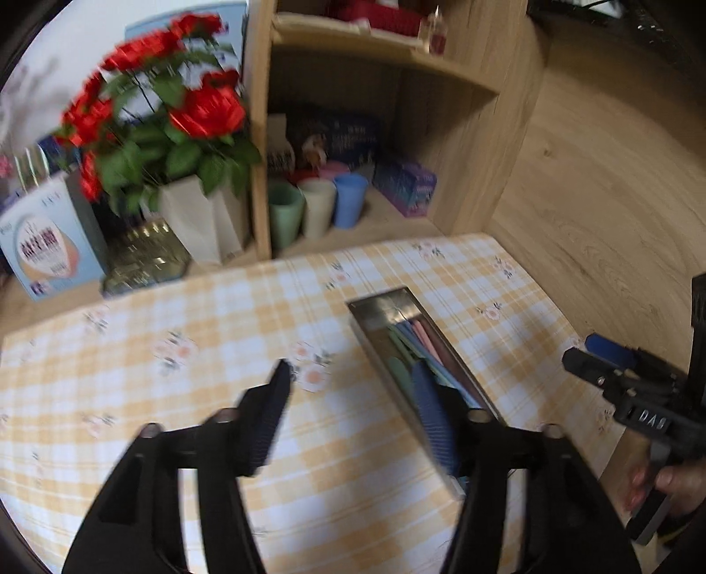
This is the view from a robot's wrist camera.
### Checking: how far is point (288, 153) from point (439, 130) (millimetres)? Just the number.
348

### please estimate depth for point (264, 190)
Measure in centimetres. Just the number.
35.1

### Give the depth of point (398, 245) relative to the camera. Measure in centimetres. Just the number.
51.6

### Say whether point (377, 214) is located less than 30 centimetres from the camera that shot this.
No

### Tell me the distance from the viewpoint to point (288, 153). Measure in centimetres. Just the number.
51.4

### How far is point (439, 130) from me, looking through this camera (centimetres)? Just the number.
52.1

